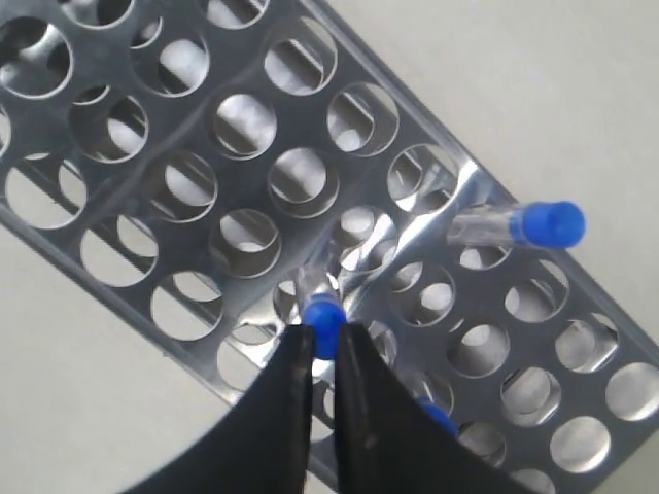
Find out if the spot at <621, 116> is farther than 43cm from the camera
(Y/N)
N.
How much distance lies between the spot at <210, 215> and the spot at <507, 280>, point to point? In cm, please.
9.4cm.
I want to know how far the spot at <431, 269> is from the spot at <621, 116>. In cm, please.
15.3cm.
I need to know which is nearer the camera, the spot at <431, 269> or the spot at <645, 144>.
The spot at <431, 269>.
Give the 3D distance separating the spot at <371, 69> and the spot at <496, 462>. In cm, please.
13.7cm.
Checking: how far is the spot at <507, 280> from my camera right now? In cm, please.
16.1cm.
